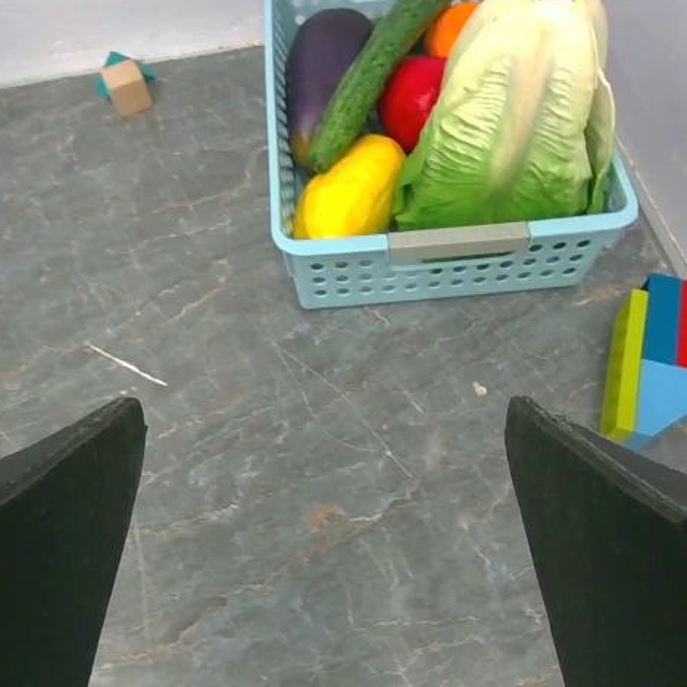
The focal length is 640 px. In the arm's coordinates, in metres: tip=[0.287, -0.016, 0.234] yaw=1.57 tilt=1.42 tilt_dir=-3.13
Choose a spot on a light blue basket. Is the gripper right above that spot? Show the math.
Light blue basket: pixel (358, 271)
Where the gripper would land: (356, 580)
Offset right in the picture ≈ 0.007 m
Offset up in the picture ≈ 0.171 m
Picture right, in the arm's axes = (cos(yaw), sin(yaw)) = (cos(1.57), sin(1.57)) = (0.001, 1.000)
Picture up, in the arm's axes = (-sin(yaw), cos(yaw)) = (-1.000, 0.001)
Move = offset right × picture right + offset up × picture up = 0.007 × (0.001, 1.000) + 0.171 × (-1.000, 0.001) = (-0.171, 0.007) m
Goal = tip + move = (0.287, -0.016) + (-0.171, 0.007) = (0.116, -0.009) m
Length of the move = √((-0.171)² + 0.007²) = 0.171 m
Lined up (within 0.02 m)? 0.171 ≥ 0.02, so no
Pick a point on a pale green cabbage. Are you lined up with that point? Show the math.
Pale green cabbage: pixel (509, 161)
Where the gripper would land: (356, 580)
Offset right in the picture ≈ 0.094 m
Offset up in the picture ≈ 0.201 m
Picture right, in the arm's axes = (cos(yaw), sin(yaw)) = (cos(1.57), sin(1.57)) = (0.001, 1.000)
Picture up, in the arm's axes = (-sin(yaw), cos(yaw)) = (-1.000, 0.001)
Move = offset right × picture right + offset up × picture up = 0.094 × (0.001, 1.000) + 0.201 × (-1.000, 0.001) = (-0.201, 0.094) m
Goal = tip + move = (0.287, -0.016) + (-0.201, 0.094) = (0.086, 0.078) m
Length of the move = √((-0.201)² + 0.094²) = 0.222 m
Lined up (within 0.02 m)? 0.222 ≥ 0.02, so no
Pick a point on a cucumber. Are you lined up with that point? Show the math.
Cucumber: pixel (400, 24)
Where the gripper would land: (356, 580)
Offset right in the picture ≈ 0.043 m
Offset up in the picture ≈ 0.360 m
Picture right, in the arm's axes = (cos(yaw), sin(yaw)) = (cos(1.57), sin(1.57)) = (0.001, 1.000)
Picture up, in the arm's axes = (-sin(yaw), cos(yaw)) = (-1.000, 0.001)
Move = offset right × picture right + offset up × picture up = 0.043 × (0.001, 1.000) + 0.360 × (-1.000, 0.001) = (-0.360, 0.043) m
Goal = tip + move = (0.287, -0.016) + (-0.360, 0.043) = (-0.073, 0.027) m
Length of the move = √((-0.360)² + 0.043²) = 0.363 m
Lined up (within 0.02 m)? 0.363 ≥ 0.02, so no
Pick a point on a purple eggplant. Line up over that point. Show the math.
Purple eggplant: pixel (331, 36)
Where the gripper would land: (356, 580)
Offset right in the picture ≈ -0.007 m
Offset up in the picture ≈ 0.366 m
Picture right, in the arm's axes = (cos(yaw), sin(yaw)) = (cos(1.57), sin(1.57)) = (0.001, 1.000)
Picture up, in the arm's axes = (-sin(yaw), cos(yaw)) = (-1.000, 0.001)
Move = offset right × picture right + offset up × picture up = -0.007 × (0.001, 1.000) + 0.366 × (-1.000, 0.001) = (-0.366, -0.007) m
Goal = tip + move = (0.287, -0.016) + (-0.366, -0.007) = (-0.079, -0.023) m
Length of the move = √((-0.366)² + (-0.007)²) = 0.366 m
Already lined up (within 0.02 m)? 0.366 ≥ 0.02, so no
